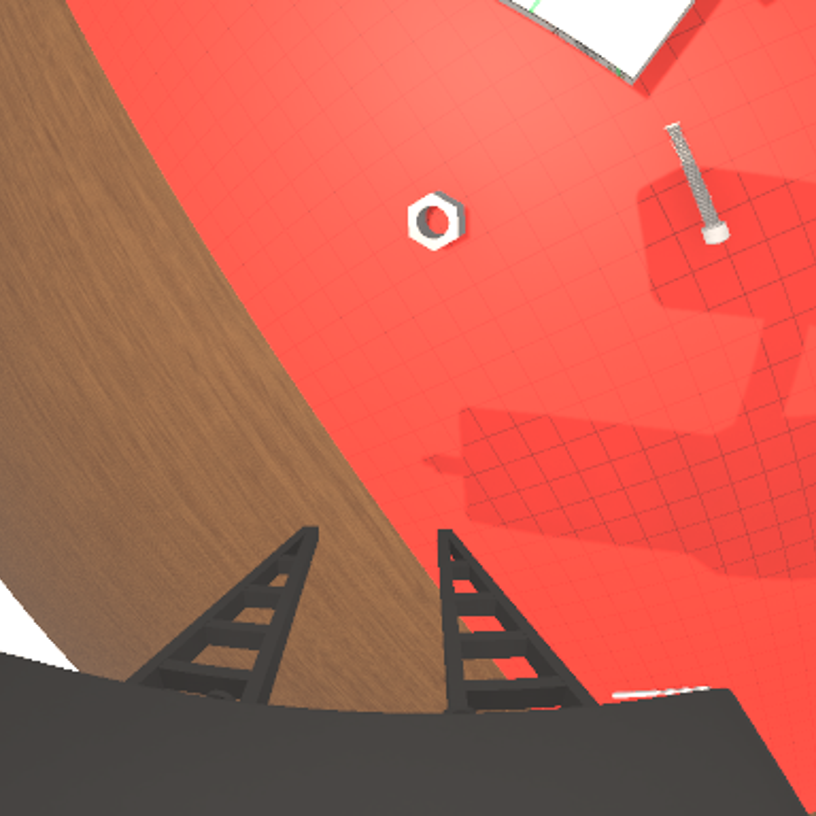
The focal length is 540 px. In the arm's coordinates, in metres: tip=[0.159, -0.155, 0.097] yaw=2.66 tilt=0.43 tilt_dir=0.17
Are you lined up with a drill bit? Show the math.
Drill bit: at (644, 693)
Where the gripper would land: (443, 430)
Gap right in the picture ≈ 0.117 m
Gap up in the picture ≈ -0.132 m
Picture right, in the arm's axes = (cos(yaw), sin(yaw)) = (cos(2.66), sin(2.66)) = (-0.886, 0.463)
Picture up, in the arm's axes = (-sin(yaw), cos(yaw)) = (-0.463, -0.886)
Move = gap right * picture right + gap up * picture up = 0.117 * (-0.886, 0.463) + (-0.132) * (-0.463, -0.886) = (-0.043, 0.171) m
New position = tip + move = (0.159, -0.155) + (-0.043, 0.171) = (0.116, 0.016) m
Length of the move = sqrt((-0.043)^2 + 0.171^2) = 0.176 m
Lined up (within 0.02 m)? 0.176 >= 0.02, so no
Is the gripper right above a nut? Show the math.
Nut: at (421, 226)
Where the gripper would land: (443, 430)
Gap right in the picture ≈ -0.009 m
Gap up in the picture ≈ 0.078 m
Picture right, in the arm's axes = (cos(yaw), sin(yaw)) = (cos(2.66), sin(2.66)) = (-0.886, 0.463)
Picture up, in the arm's axes = (-sin(yaw), cos(yaw)) = (-0.463, -0.886)
Move = gap right * picture right + gap up * picture up = -0.009 * (-0.886, 0.463) + 0.078 * (-0.463, -0.886) = (-0.028, -0.073) m
New position = tip + move = (0.159, -0.155) + (-0.028, -0.073) = (0.131, -0.228) m
Length of the move = sqrt((-0.028)^2 + (-0.073)^2) = 0.078 m
Lined up (within 0.02 m)? 0.078 >= 0.02, so no
